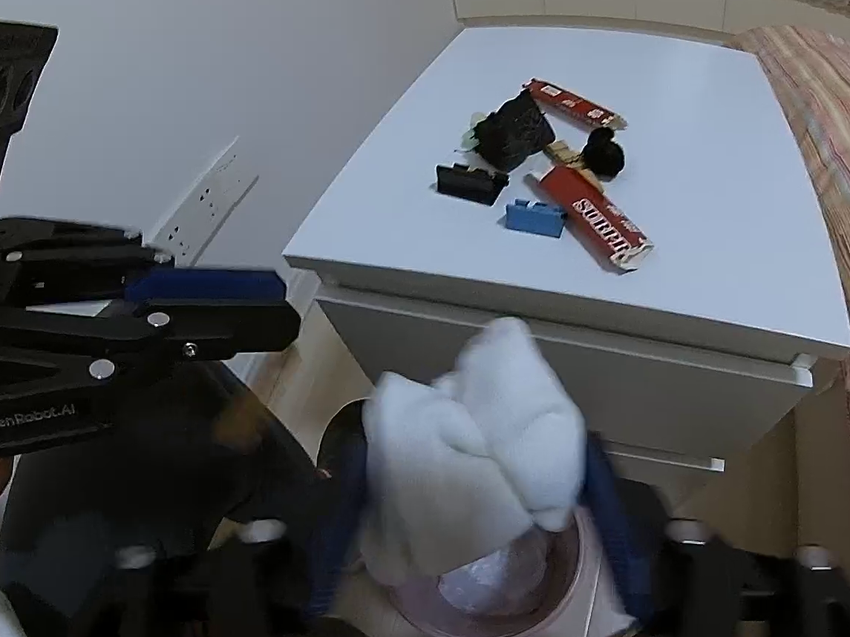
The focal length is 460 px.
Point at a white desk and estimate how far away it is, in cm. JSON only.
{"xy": [620, 73], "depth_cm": 35.5}
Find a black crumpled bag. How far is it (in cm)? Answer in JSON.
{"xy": [513, 133], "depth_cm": 27.0}
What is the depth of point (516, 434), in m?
0.104
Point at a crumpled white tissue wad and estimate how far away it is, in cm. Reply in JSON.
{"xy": [471, 444], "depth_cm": 10.4}
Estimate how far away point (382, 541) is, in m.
0.103
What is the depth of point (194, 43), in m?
0.498
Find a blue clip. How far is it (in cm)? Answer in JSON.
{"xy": [535, 217], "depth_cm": 24.7}
